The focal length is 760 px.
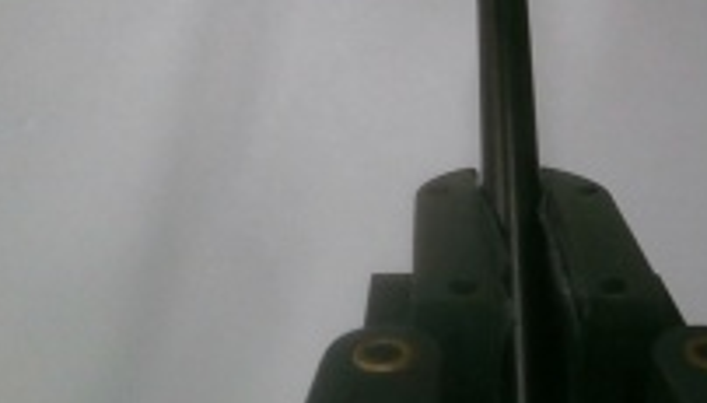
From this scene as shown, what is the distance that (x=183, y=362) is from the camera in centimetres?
17.2

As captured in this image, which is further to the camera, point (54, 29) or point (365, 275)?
point (54, 29)

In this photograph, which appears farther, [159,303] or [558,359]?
[159,303]

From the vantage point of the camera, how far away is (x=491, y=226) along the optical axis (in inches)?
3.81

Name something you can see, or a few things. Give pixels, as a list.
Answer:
- brush handle [505,117]

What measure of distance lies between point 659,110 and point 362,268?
9.6 cm

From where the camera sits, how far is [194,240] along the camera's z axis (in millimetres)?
184

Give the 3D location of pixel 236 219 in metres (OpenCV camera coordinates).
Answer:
(-0.027, 0.004, 0.186)

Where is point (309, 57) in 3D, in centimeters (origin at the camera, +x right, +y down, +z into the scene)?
(-1.1, -3.9, 20.7)

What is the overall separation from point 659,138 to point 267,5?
0.12 m

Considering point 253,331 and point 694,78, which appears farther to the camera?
point 694,78

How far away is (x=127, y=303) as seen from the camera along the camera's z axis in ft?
0.58

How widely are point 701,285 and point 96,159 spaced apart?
0.15 metres

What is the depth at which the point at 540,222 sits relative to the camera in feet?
0.33

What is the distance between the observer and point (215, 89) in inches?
7.93

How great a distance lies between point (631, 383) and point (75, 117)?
6.29 inches

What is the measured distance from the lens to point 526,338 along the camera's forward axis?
8.9 centimetres

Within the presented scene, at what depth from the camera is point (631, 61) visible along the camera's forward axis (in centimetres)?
21.2
